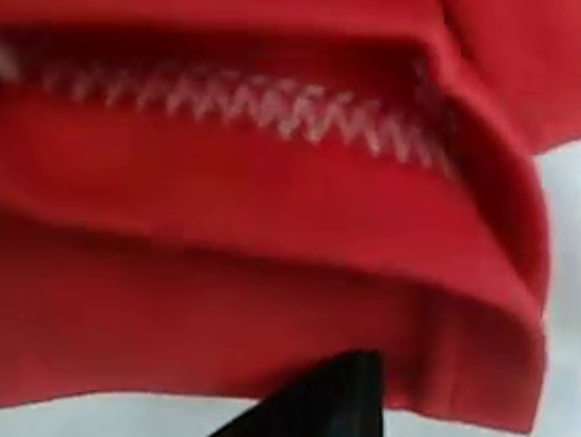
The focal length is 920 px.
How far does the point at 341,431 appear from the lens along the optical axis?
0.119 m

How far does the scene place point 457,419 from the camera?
12.9 cm

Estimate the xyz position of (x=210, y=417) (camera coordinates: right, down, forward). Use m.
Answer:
(-0.012, 0.029, 0.139)

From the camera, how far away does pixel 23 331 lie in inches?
4.95

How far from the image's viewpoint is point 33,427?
142mm

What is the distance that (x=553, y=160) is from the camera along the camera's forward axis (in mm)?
122

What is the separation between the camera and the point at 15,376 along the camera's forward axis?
0.130 metres

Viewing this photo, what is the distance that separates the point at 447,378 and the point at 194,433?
3.9 centimetres

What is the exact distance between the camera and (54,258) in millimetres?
120

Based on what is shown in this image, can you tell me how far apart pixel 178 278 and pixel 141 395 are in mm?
25

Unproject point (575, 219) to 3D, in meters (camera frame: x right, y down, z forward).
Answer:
(0.039, 0.000, 0.124)

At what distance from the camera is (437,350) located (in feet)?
0.415

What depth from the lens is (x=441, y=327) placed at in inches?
4.92

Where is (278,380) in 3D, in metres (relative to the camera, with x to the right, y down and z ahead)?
(-0.002, 0.023, 0.133)

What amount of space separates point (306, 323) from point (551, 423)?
0.129 feet
